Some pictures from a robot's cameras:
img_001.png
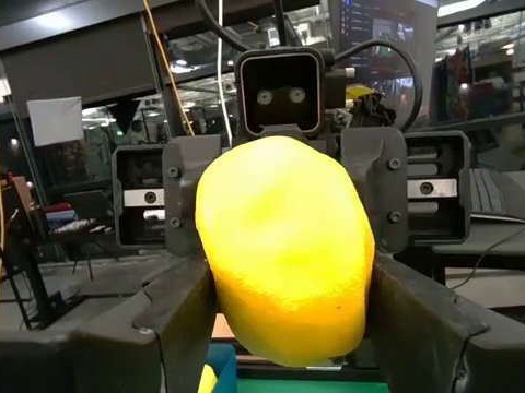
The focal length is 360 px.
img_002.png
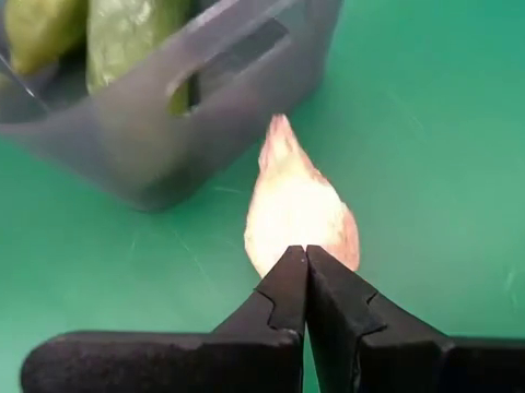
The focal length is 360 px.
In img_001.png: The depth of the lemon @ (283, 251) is 0.08 meters.
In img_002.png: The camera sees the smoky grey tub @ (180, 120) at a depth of 0.12 meters.
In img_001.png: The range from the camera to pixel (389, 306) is 0.08 meters.
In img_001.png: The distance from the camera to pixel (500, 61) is 2.53 meters.
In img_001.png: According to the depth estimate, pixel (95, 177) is 3.11 meters from the camera.
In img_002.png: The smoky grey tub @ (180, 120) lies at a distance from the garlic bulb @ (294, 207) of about 0.05 meters.
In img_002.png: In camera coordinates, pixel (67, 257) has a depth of 0.15 meters.
